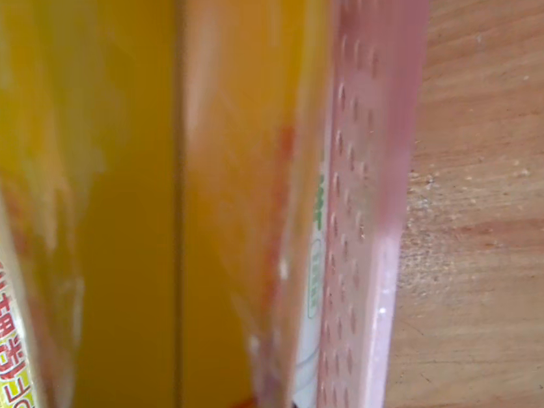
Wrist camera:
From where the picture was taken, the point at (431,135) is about 0.198 m away.
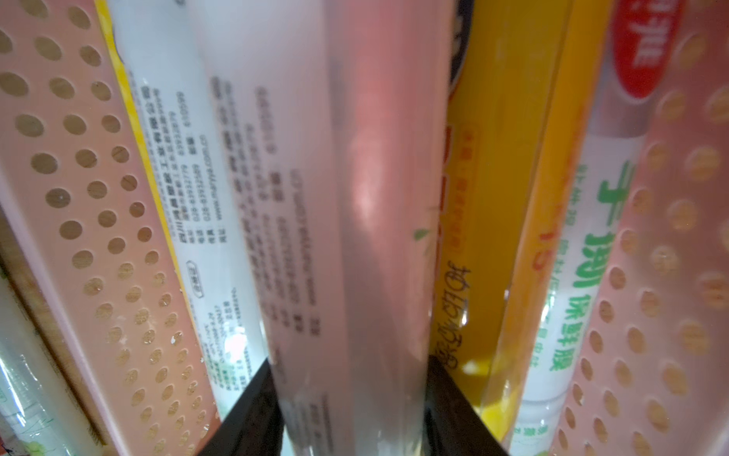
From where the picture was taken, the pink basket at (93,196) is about 0.134 m away.
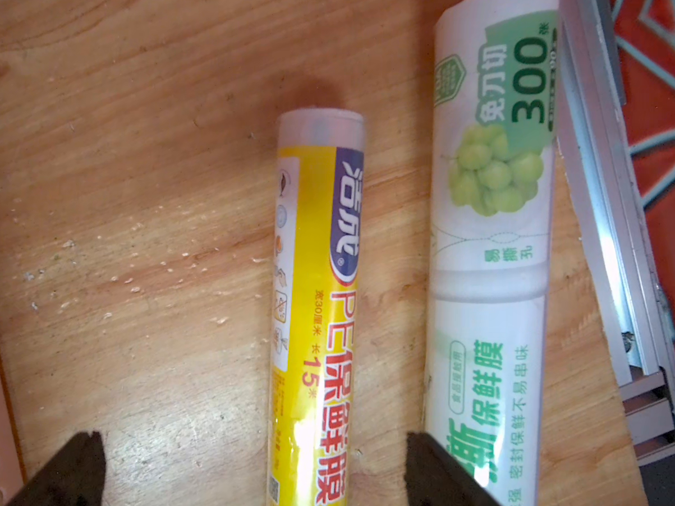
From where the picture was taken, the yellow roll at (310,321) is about 0.165 m away.
